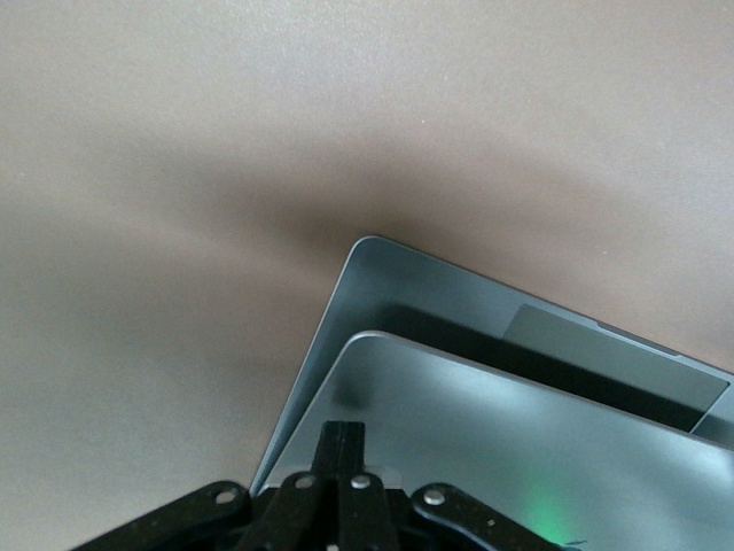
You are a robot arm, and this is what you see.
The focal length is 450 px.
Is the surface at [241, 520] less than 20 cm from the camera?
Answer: yep
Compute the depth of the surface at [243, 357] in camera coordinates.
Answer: 21.5 cm
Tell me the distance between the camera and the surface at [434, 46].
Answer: 16.9 cm
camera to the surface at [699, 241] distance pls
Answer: 21.1 cm
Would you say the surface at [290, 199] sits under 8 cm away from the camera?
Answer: nope
